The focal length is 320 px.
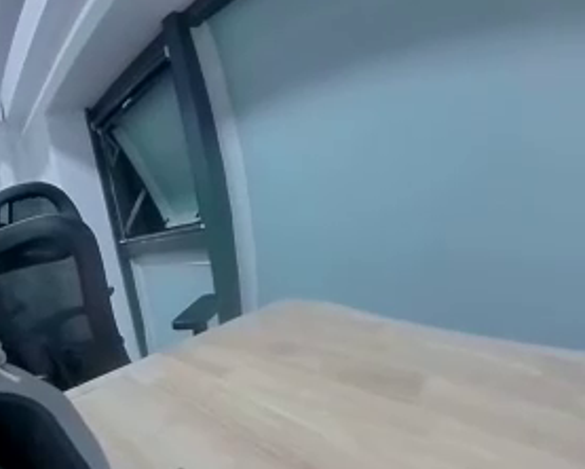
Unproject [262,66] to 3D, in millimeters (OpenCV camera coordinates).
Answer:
(-69, -601, 1197)

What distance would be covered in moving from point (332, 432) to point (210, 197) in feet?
3.683

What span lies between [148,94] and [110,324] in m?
1.451

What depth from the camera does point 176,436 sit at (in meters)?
0.268

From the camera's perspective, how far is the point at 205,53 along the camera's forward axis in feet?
4.271

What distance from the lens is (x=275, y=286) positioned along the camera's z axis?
131.1 centimetres

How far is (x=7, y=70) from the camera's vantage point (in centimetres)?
153.0

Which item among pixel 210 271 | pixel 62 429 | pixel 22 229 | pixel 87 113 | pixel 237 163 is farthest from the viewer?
pixel 87 113

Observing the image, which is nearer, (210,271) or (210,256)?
(210,256)

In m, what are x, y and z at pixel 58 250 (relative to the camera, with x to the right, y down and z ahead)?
(-0.390, 0.002, 0.457)

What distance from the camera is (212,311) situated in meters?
0.867

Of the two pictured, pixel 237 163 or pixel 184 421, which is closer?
pixel 184 421

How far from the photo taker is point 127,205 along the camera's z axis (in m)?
1.907

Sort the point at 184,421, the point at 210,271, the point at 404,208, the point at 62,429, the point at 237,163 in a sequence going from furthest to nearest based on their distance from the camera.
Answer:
the point at 210,271, the point at 237,163, the point at 404,208, the point at 184,421, the point at 62,429

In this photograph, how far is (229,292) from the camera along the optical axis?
4.382ft

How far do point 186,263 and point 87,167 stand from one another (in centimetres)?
91.9

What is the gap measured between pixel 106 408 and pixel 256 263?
3.441 feet

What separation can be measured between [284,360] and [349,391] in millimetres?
120

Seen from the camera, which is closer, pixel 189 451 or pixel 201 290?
pixel 189 451

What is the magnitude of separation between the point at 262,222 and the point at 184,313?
1.892 feet

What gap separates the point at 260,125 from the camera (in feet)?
4.083

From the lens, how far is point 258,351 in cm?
49.0

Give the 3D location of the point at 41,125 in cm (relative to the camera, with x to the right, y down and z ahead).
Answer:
(-143.9, -81.2, 164.5)
